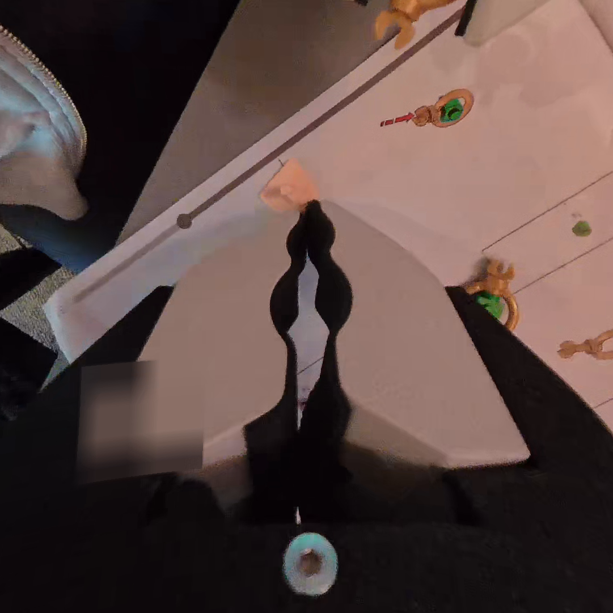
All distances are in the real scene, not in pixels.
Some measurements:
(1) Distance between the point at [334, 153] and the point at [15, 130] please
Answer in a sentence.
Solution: That's roughly 14.7 centimeters.
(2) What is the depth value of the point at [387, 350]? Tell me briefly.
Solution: Roughly 8.2 centimeters.
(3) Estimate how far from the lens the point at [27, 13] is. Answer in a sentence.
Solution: That's 19.2 centimeters.
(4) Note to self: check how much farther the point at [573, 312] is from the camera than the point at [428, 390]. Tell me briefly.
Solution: 7.1 centimeters, approximately.
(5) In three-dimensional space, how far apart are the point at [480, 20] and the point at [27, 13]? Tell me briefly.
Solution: About 21.0 centimeters.
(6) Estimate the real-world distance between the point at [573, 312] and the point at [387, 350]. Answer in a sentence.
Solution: It comes to 9.6 centimeters.
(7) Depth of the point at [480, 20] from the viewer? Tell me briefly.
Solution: Somewhere near 7.7 centimeters.
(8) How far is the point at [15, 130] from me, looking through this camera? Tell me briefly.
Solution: Looks like 19.2 centimeters.
